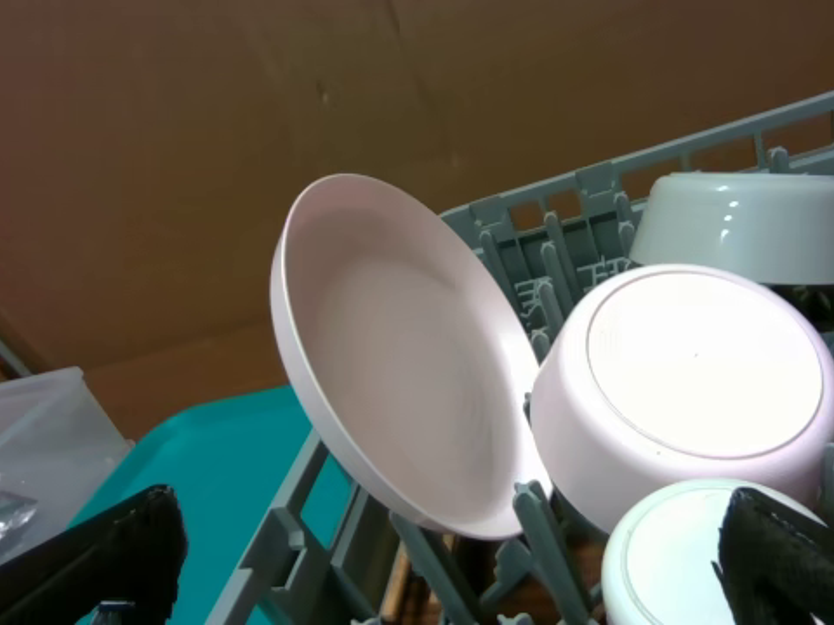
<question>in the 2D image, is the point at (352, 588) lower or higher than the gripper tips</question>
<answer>lower</answer>
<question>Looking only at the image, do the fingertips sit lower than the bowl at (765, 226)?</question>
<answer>yes</answer>
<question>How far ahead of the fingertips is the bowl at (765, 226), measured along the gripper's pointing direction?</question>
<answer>0.176 metres</answer>
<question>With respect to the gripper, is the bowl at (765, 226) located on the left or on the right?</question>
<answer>right</answer>
